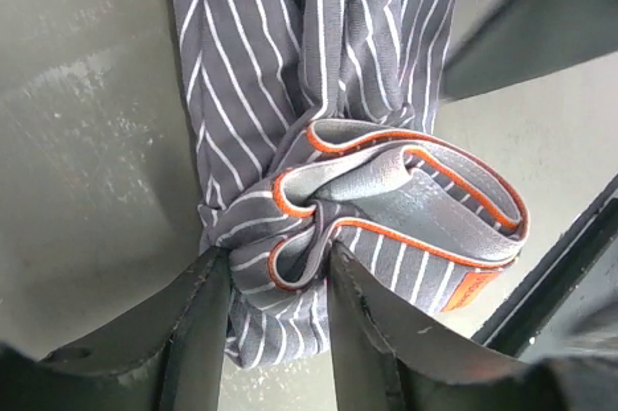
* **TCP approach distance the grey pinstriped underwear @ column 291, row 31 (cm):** 3.4
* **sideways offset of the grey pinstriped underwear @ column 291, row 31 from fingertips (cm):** 0.4 to the right
